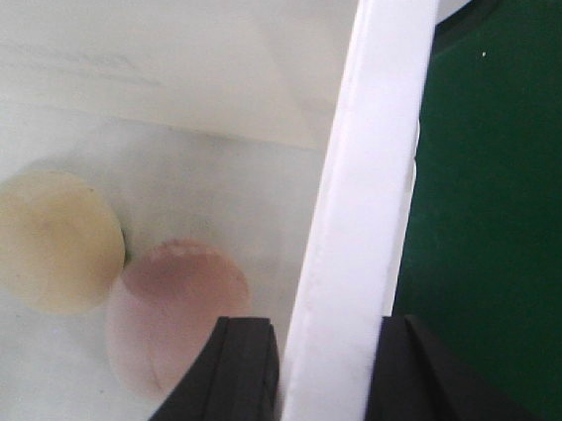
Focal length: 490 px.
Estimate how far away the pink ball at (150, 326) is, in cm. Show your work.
Real size ≈ 8.2 cm
Endpoints: (111, 366), (223, 255)
Size in pixels = √((223 − 111)² + (366 − 255)²) = 158 px
Distance from the camera = focal length × real size ÷ size in pixels = 490 × 8.2 ÷ 158 = 25.4 cm
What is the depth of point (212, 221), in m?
0.332
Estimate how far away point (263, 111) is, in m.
0.274
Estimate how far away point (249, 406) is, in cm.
7.8
